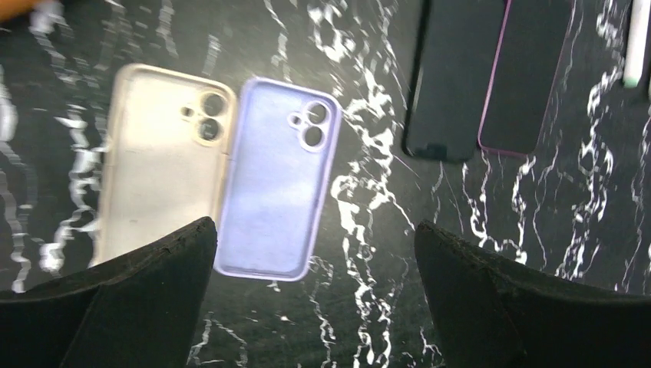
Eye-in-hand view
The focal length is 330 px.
How far does the camera sit from the cream case? It may not be in the frame, in which case answer "unknown".
approx. 0.235 meters
Which of point (436, 182) or the lavender case is the shorter distance from the camera? It may not be in the frame, in which case answer "unknown".
the lavender case
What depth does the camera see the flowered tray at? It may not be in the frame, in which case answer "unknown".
unknown
